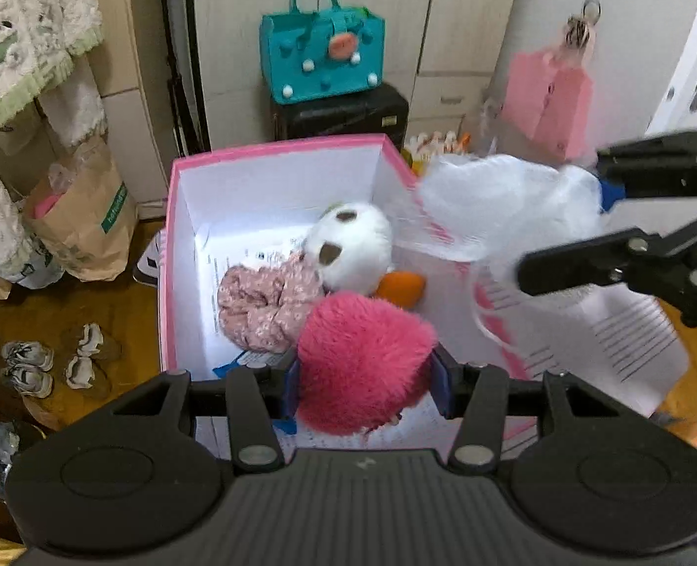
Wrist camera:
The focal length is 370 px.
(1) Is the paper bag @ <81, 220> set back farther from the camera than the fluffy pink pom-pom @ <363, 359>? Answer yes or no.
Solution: yes
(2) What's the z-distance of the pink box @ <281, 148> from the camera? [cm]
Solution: Roughly 31.6cm from the viewpoint.
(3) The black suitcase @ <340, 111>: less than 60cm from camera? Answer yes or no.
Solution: no
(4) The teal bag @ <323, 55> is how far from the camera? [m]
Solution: It's 0.742m away.
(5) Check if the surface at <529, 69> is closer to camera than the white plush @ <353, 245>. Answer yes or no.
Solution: no
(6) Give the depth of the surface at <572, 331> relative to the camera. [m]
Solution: I'd say 0.348m.
